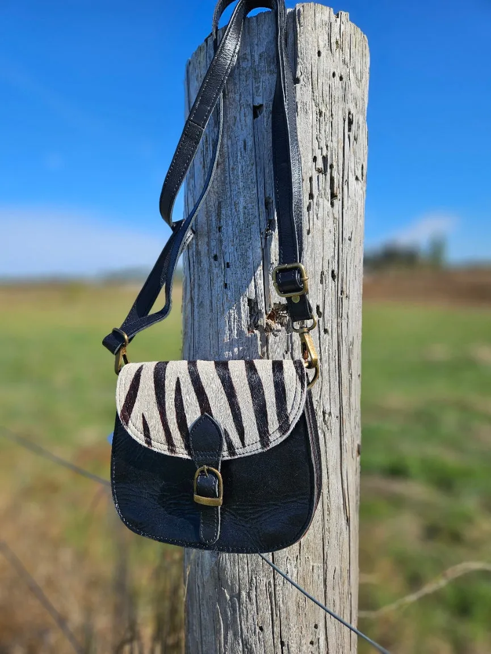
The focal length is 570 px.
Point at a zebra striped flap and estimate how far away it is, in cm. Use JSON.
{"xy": [215, 394], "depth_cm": 54.2}
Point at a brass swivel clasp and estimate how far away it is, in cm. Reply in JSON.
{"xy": [309, 351], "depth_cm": 53.7}
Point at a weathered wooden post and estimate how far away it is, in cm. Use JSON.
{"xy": [261, 324], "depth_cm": 58.4}
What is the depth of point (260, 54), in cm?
57.2
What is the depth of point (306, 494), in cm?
51.6
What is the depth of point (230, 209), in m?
0.592
